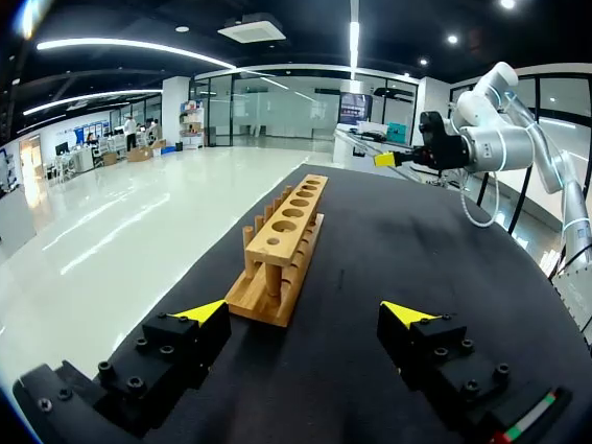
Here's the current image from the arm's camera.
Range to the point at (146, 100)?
5.156 m
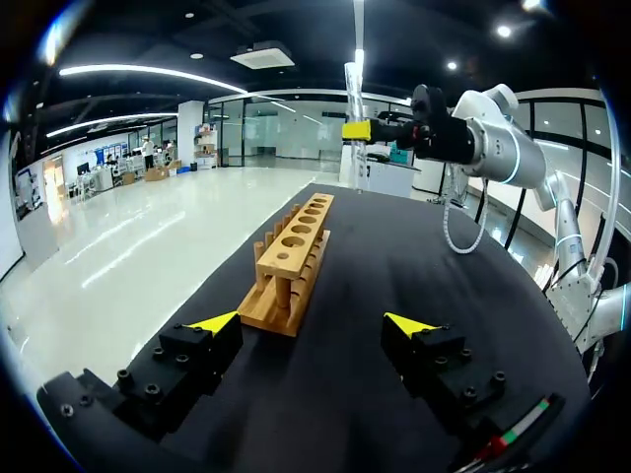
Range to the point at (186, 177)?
4.648 m
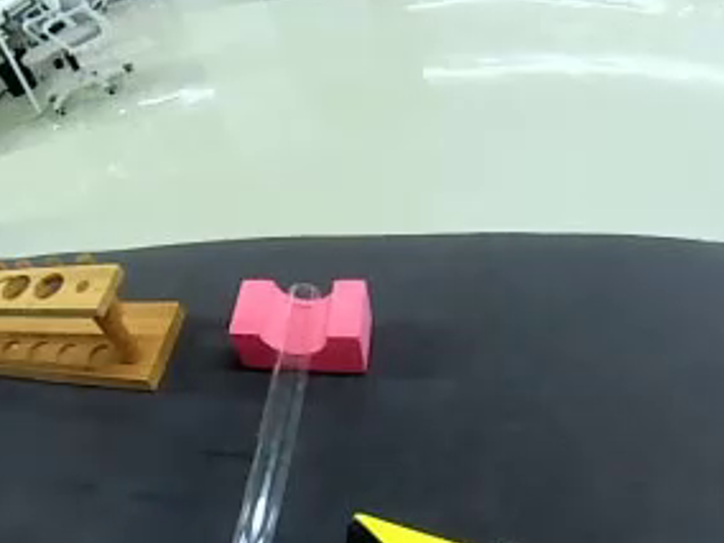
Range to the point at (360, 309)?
0.309 m
